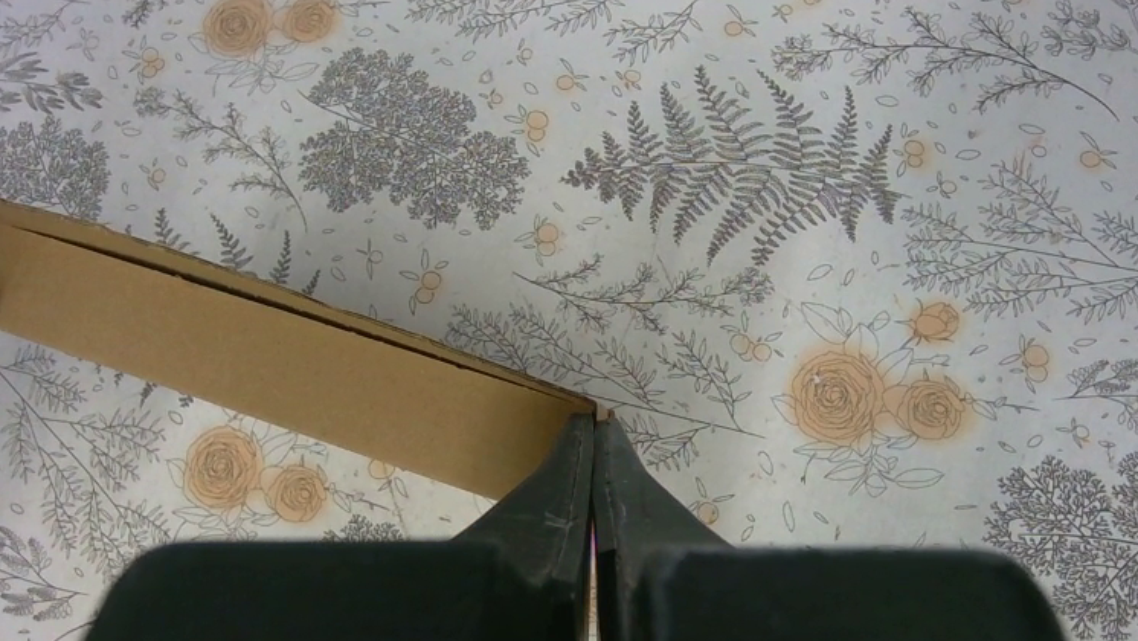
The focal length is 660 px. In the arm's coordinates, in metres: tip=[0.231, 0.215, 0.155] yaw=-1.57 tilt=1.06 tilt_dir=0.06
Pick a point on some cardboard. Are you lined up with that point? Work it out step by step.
Cardboard: at (109, 298)
Spot straight below the gripper: (634, 454)
Error right in the picture ≈ -0.141 m
Error up in the picture ≈ 0.040 m
Picture right, in the arm's axes = (cos(yaw), sin(yaw)) = (cos(-1.57), sin(-1.57)) = (0.001, -1.000)
Picture up, in the arm's axes = (-sin(yaw), cos(yaw)) = (1.000, 0.001)
Move = error right * picture right + error up * picture up = -0.141 * (0.001, -1.000) + 0.040 * (1.000, 0.001) = (0.040, 0.141) m
Goal = tip + move = (0.231, 0.215) + (0.040, 0.141) = (0.271, 0.356) m
Distance to move = sqrt(0.040^2 + 0.141^2) = 0.147 m
Lined up (within 0.02 m)? 0.147 >= 0.02, so no
